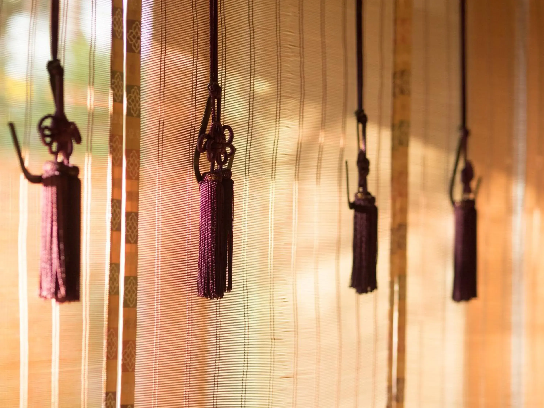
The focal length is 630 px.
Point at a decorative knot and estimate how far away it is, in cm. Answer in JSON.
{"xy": [59, 135], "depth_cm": 68.2}
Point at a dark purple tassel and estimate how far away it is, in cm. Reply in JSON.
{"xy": [364, 234], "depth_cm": 85.0}
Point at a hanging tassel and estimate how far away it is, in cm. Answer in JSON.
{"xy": [464, 228], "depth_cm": 95.1}
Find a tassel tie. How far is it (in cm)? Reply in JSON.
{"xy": [215, 203], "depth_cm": 72.0}
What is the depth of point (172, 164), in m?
0.785
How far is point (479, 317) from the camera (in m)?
1.018
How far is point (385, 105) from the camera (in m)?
0.942
